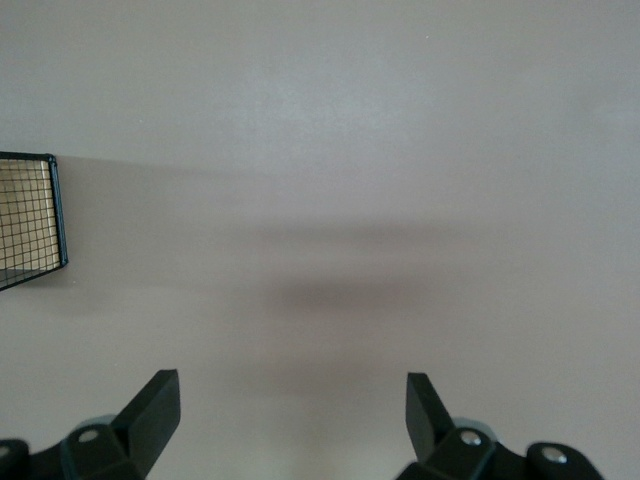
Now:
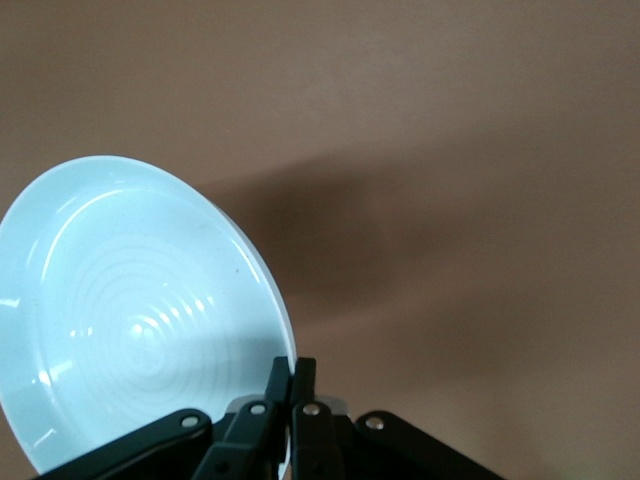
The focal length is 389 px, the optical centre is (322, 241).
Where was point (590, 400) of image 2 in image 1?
[384, 449]
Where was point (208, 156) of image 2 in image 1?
[115, 138]
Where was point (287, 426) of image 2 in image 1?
on the gripper
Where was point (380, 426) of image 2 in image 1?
on the gripper
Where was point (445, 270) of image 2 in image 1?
[294, 304]
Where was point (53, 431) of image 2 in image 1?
out of view
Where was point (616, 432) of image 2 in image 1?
out of view
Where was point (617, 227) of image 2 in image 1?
[435, 307]
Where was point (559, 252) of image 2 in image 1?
[388, 315]
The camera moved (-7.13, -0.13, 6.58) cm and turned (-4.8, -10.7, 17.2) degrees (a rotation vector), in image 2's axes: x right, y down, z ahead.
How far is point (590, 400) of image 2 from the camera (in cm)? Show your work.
In image 1: (384, 449)
Lens distortion: small
With the camera's turn undone = (384, 449) rotated by (4.8, 10.7, -17.2) degrees = (513, 382)
Parallax in x = 513 - 590 = -77 px
Pixels from centre = 513 - 322 = 191 px
Depth = (focal length * move right - pixels from centre * move ahead) / parallax = (389 * (-7.13) - 191 * 6.58) / (-77) = (-2773.57 - 1256.78) / (-77) = -4030.35 / (-77) = 52.3 cm
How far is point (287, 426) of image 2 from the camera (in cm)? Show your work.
In image 1: it moves with the camera, so can't triangulate
Estimated depth ≈ 12.7 cm
